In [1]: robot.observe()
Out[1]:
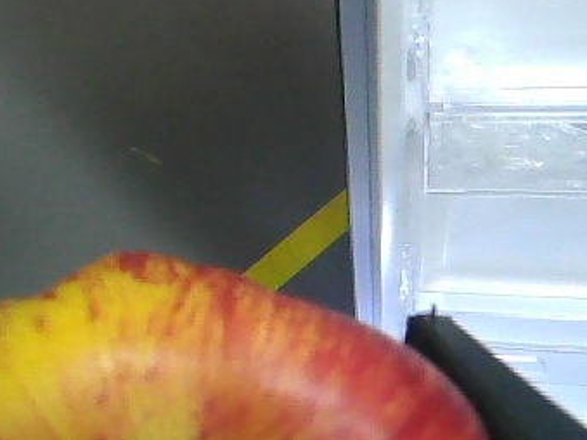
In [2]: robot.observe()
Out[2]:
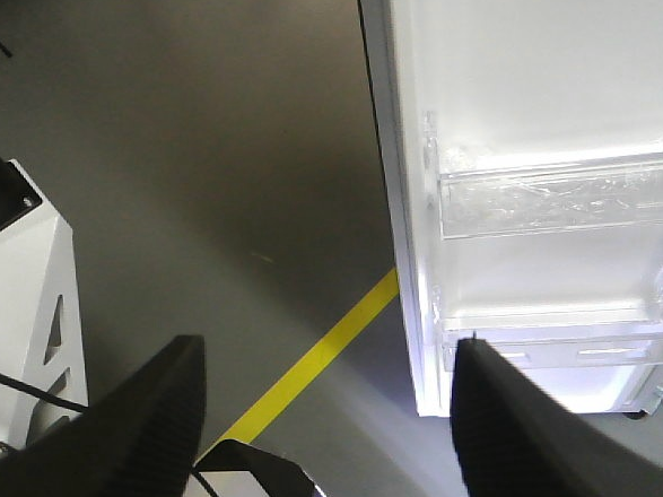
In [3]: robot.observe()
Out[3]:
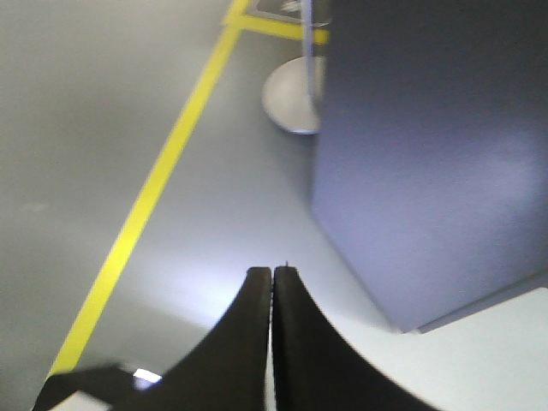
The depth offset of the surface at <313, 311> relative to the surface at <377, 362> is -88.3cm.
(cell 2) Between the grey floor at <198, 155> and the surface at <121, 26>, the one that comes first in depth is the grey floor at <198, 155>.
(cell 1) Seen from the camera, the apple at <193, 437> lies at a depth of 8.1cm.
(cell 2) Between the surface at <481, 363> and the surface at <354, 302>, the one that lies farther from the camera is the surface at <354, 302>.
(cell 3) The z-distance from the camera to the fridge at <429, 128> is 47.4cm.
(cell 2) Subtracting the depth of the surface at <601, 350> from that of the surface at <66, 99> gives 130.7cm.
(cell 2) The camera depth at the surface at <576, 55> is 43.2cm.
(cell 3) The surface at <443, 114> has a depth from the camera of 45.2cm.
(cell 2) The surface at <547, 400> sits 9.3cm from the camera.
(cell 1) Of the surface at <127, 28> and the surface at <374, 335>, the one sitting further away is the surface at <127, 28>.
